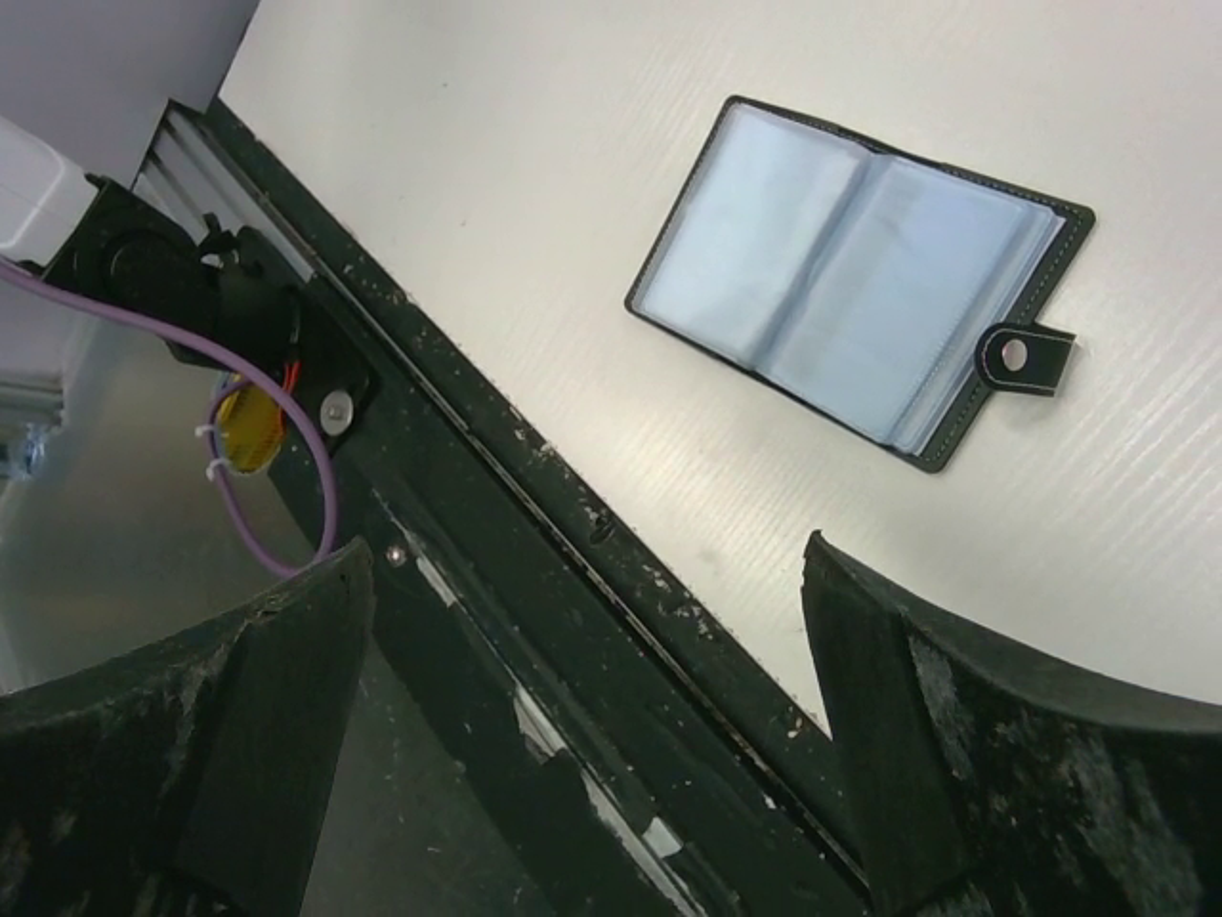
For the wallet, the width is 100 mm.
